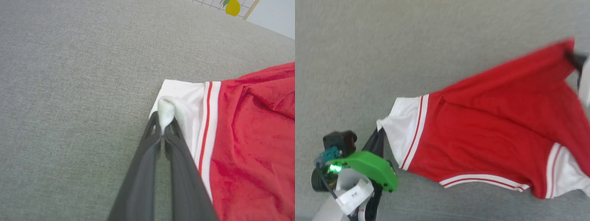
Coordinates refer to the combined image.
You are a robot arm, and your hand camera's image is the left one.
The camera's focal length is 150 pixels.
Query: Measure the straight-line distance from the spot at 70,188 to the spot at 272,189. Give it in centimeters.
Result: 19.4 centimeters
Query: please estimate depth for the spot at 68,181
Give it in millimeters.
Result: 136 millimeters
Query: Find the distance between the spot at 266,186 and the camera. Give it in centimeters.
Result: 14.2 centimeters
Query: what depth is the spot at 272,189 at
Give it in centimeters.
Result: 14.1 centimeters
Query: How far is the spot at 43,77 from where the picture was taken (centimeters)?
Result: 17.1 centimeters
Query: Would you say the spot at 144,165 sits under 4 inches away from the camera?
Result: yes
